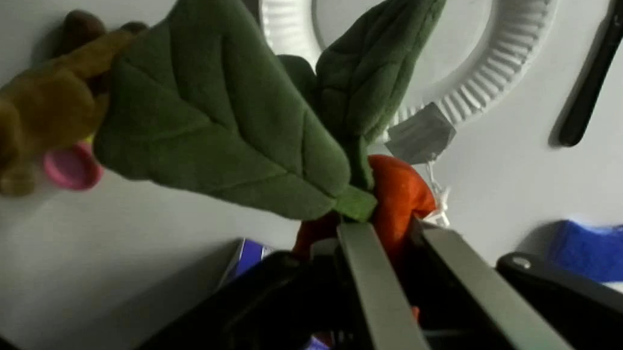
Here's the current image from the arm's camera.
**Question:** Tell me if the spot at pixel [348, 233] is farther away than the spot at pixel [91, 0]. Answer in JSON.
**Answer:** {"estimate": false}

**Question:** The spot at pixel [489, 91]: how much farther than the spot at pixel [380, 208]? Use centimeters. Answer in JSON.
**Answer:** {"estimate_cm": 24.1}

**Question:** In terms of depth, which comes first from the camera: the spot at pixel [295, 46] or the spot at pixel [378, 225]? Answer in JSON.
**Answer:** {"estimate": "spot at pixel [378, 225]"}

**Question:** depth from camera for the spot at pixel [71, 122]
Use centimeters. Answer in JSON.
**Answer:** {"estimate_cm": 30.4}

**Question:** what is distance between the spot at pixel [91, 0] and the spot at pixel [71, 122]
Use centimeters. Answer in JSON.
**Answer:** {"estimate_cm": 11.9}

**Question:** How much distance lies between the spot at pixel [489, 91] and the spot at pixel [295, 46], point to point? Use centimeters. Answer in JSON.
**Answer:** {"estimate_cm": 16.6}

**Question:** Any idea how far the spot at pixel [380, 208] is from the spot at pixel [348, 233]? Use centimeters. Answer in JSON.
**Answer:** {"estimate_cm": 1.3}

